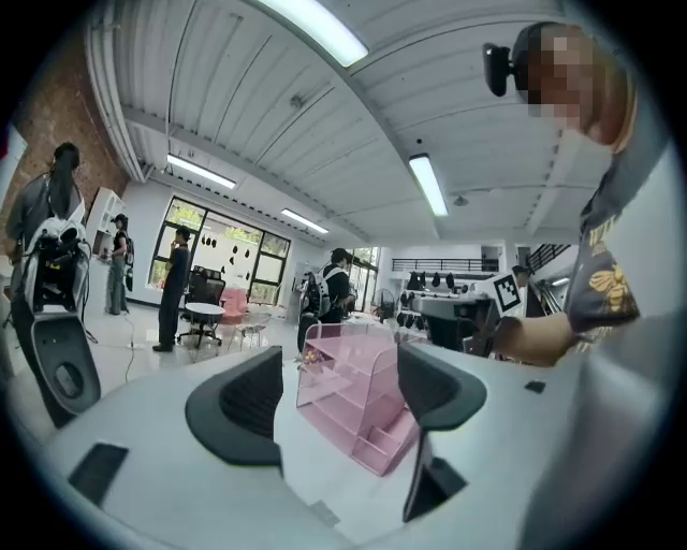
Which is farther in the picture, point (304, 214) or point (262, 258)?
point (262, 258)

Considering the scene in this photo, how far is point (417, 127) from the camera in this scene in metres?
1.23

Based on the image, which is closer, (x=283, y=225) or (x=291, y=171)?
(x=291, y=171)

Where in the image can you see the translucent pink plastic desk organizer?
(360, 404)

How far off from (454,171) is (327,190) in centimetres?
201.4

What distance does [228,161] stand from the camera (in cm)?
183.6

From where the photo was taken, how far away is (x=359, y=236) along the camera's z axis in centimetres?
428.9

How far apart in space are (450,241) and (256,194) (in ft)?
14.63

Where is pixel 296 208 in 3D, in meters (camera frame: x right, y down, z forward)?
(-1.065, -1.459, 3.597)

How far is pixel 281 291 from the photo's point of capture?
481.4cm

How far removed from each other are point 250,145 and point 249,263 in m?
3.26

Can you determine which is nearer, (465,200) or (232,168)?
(465,200)

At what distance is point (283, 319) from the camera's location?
4.29m

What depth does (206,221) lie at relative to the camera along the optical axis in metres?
3.29

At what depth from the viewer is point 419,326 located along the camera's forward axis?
2810 millimetres

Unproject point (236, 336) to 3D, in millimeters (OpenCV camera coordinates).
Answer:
(-1882, 1183, 2474)

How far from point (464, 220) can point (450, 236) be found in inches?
23.90

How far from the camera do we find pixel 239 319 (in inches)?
104.29
